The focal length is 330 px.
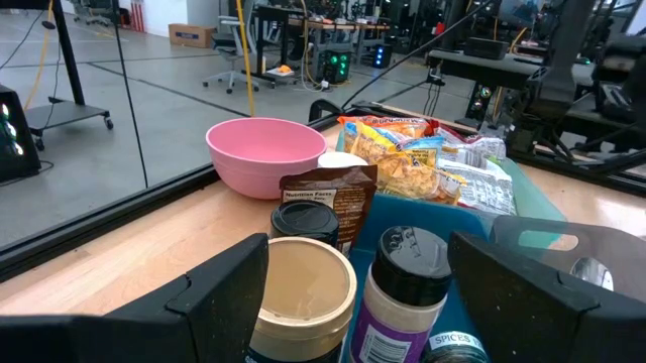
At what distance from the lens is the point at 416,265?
169 mm

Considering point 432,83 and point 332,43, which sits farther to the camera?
point 332,43

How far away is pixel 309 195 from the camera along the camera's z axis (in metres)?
0.241

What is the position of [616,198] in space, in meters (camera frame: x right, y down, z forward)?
(0.510, 0.022, 0.569)

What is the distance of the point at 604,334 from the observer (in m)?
0.053

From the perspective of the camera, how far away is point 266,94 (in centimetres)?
424.9

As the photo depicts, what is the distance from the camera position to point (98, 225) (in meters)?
0.323

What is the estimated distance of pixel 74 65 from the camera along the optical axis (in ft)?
8.591

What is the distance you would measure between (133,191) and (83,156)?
64.8 centimetres

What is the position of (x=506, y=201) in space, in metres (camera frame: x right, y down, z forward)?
(0.219, 0.019, 0.396)

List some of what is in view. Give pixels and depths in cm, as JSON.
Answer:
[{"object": "jars", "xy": [304, 293], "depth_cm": 16.8}]

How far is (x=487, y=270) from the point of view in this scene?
3.29 inches

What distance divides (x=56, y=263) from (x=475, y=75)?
3.681ft

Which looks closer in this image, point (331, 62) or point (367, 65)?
point (331, 62)

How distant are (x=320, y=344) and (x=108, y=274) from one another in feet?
0.750

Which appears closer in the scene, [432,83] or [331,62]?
[432,83]

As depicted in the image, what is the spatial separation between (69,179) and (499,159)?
2365 mm

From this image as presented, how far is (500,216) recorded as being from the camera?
30.8 cm
